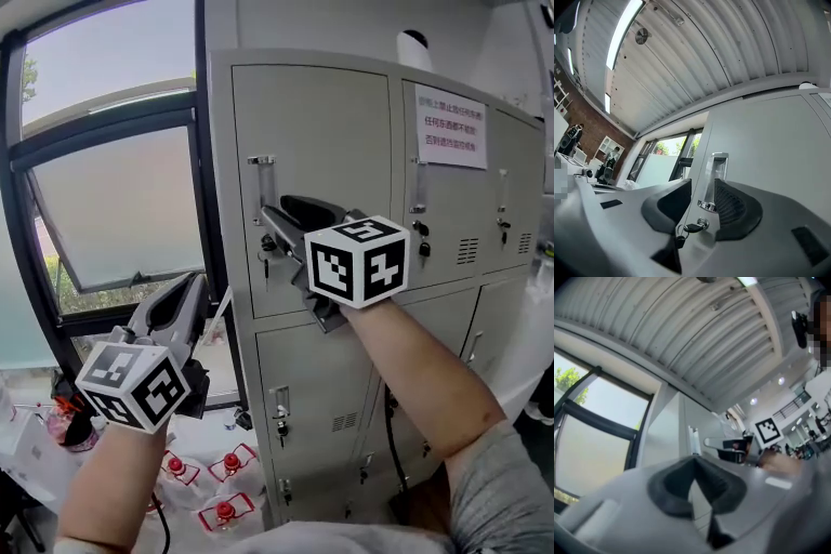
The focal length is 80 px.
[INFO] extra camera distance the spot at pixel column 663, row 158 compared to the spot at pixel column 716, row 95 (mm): 763
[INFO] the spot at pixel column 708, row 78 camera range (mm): 1042
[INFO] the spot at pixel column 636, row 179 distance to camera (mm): 2077
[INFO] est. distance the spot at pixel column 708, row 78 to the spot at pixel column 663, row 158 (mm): 1832
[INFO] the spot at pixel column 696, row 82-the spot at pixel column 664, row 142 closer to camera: spot at pixel column 696, row 82
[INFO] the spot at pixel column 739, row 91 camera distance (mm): 864
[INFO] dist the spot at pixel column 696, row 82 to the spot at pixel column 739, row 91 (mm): 664
